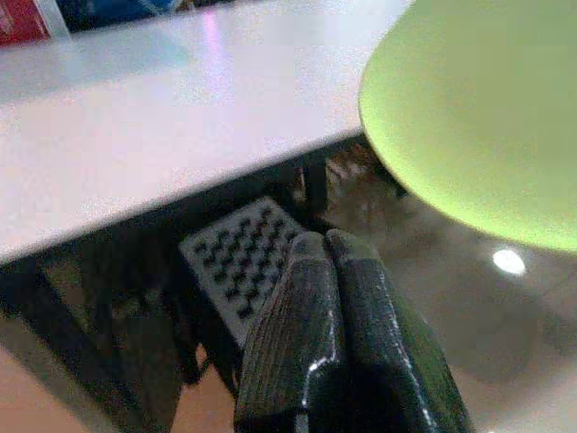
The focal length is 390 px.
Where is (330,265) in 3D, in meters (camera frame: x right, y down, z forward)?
(0.008, 0.010, 0.076)

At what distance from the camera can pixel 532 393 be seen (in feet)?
2.629

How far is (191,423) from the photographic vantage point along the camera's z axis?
827 millimetres

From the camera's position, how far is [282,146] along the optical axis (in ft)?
0.909

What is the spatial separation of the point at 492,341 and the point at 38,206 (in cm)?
94.7

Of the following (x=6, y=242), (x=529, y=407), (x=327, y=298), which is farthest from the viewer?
(x=529, y=407)

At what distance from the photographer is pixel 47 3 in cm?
76.7

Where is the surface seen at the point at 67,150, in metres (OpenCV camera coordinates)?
(-0.182, -0.054, 0.320)

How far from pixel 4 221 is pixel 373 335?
271 mm

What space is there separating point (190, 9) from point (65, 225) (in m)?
0.865

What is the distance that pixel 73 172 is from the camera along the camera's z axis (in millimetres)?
288

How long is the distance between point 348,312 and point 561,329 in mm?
1064

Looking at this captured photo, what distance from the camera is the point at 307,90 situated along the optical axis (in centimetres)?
35.6

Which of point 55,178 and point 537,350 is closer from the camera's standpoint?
point 55,178

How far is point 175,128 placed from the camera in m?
0.327

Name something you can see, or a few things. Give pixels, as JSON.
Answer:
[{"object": "green plate", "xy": [493, 107]}]

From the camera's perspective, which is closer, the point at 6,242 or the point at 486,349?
the point at 6,242

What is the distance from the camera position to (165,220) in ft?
0.799
